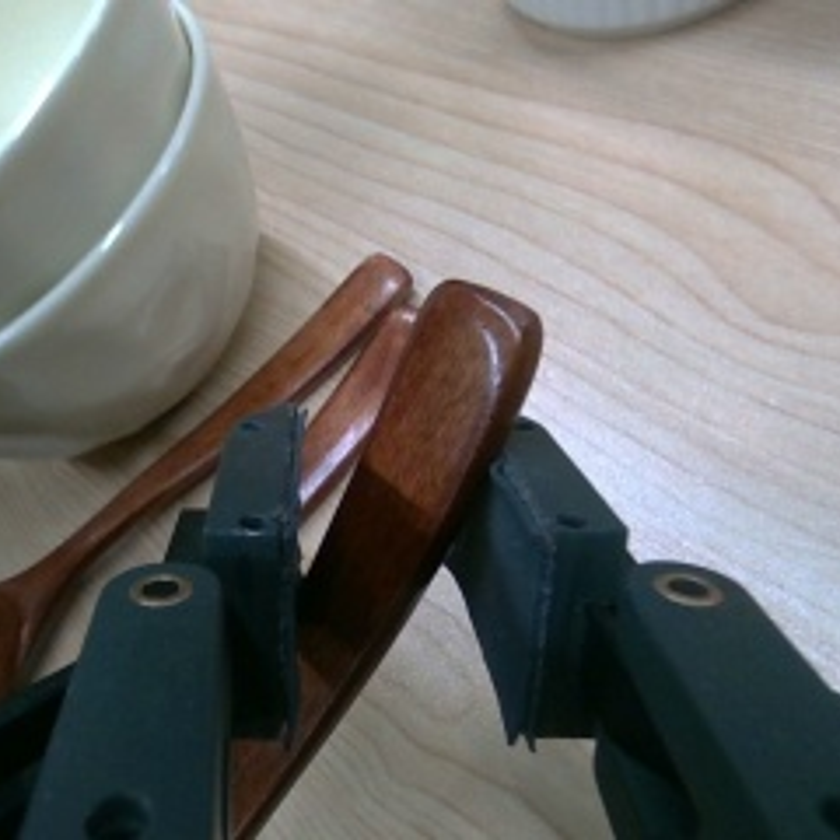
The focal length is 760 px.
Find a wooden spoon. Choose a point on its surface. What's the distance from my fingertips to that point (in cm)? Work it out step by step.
Where the fingertips would meet: at (376, 463), depth ≈ 11.2 cm
Wooden spoon: at (463, 376), depth ≈ 8.3 cm
Ahead = object depth - fingertip depth = 8.3 - 11.2 = -2.9 cm
Right of the fingertips ≈ 0.7 cm
Down from the fingertips ≈ -1.1 cm
Total distance = sqrt(ahead^2 + right^2 + down^2) = sqrt((-2.9)^2 + 0.7^2 + (-1.1)^2) = 3.2 cm
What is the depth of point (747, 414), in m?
0.138
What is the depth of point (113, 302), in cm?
14.0
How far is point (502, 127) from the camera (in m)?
0.199
